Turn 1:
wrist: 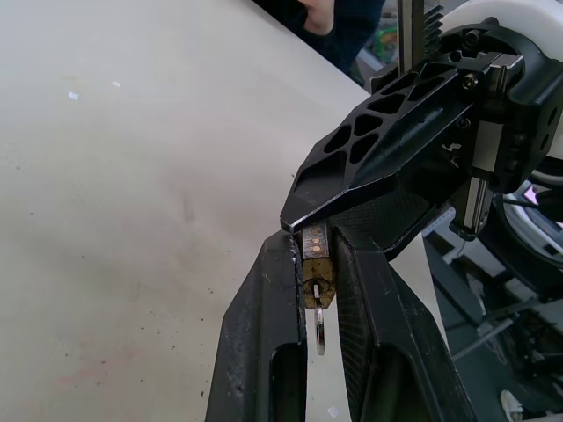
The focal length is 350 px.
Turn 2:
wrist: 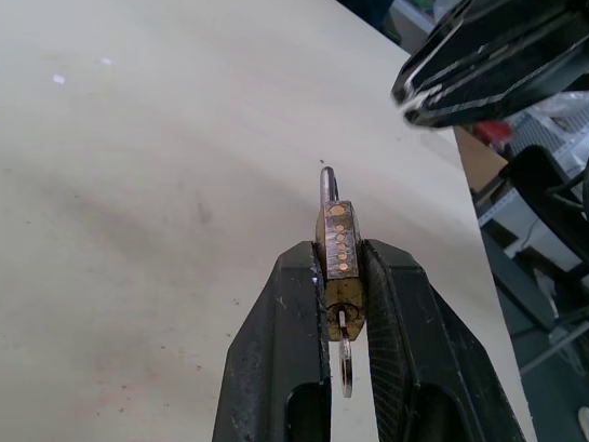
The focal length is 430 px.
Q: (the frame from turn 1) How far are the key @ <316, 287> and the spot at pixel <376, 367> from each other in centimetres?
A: Around 3 cm.
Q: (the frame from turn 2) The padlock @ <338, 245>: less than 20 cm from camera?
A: Yes.
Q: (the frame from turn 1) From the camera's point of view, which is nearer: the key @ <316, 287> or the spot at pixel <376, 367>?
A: The spot at pixel <376, 367>.
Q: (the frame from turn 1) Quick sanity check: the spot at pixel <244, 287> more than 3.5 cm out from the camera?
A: Yes.
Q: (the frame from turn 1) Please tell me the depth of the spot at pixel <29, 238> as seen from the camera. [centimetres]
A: Around 13 cm.
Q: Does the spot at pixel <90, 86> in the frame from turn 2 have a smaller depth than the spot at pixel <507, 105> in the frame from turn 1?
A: No.
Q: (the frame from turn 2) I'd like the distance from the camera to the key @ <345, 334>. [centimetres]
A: Around 9 cm.
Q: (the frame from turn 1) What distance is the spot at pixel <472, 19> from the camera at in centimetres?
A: Around 13 cm.
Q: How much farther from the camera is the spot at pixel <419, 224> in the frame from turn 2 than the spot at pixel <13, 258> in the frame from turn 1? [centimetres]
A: 18 cm.
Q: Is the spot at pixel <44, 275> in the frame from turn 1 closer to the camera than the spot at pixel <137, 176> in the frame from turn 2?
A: Yes.
